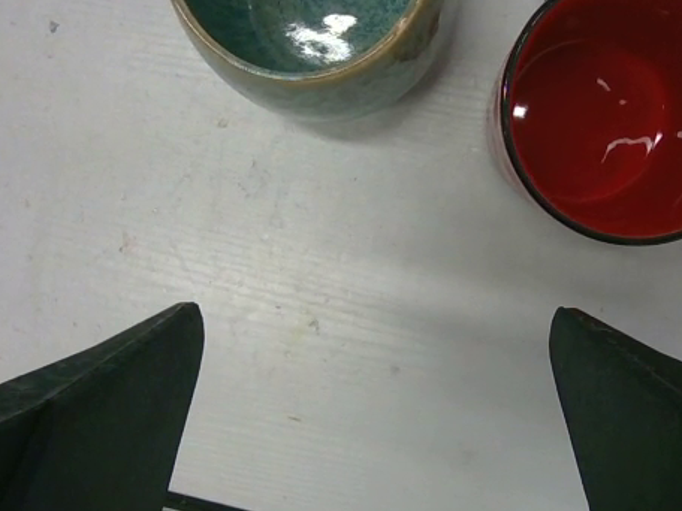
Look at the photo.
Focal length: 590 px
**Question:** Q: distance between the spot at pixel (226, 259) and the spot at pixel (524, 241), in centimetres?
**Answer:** It's about 14.3cm.

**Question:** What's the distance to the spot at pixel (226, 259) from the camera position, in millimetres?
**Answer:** I'd say 292mm.

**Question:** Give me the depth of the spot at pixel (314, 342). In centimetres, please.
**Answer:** About 29.2cm from the camera.

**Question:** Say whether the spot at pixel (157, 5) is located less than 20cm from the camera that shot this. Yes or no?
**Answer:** No

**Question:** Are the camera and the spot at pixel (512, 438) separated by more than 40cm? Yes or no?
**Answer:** No

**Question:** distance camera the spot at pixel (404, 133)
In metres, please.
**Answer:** Maybe 0.270m.

